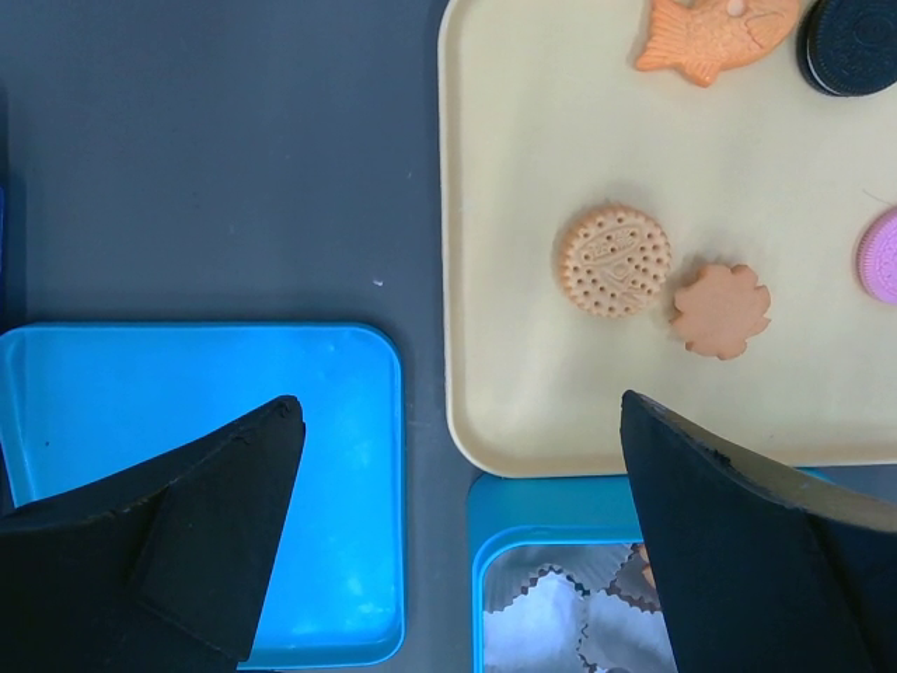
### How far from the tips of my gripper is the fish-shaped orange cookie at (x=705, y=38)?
18.0 centimeters

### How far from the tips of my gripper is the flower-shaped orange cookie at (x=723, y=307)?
15.3 centimeters

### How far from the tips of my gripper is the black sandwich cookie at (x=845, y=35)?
22.0 centimeters

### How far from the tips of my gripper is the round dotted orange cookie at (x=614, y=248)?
12.4 centimeters

